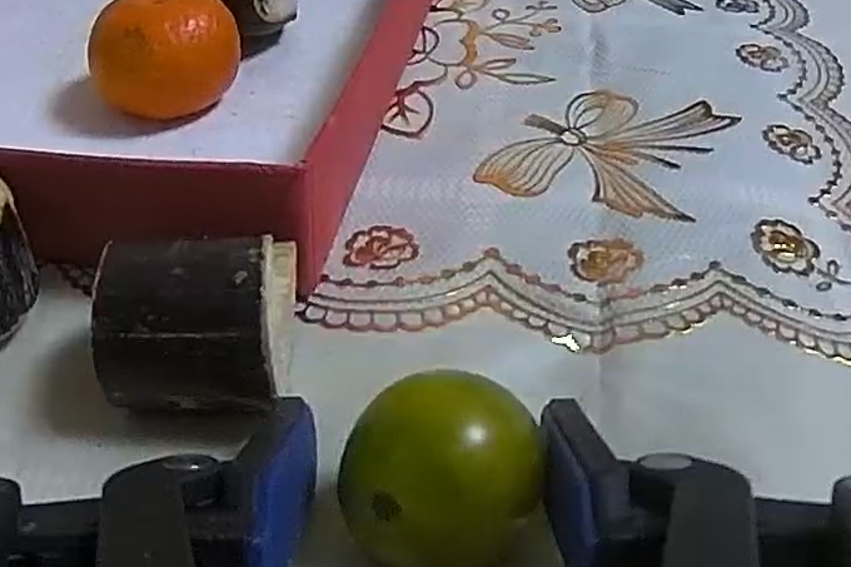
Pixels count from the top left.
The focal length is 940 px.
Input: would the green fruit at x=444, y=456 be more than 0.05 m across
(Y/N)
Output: N
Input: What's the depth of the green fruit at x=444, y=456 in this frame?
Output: 0.120 m
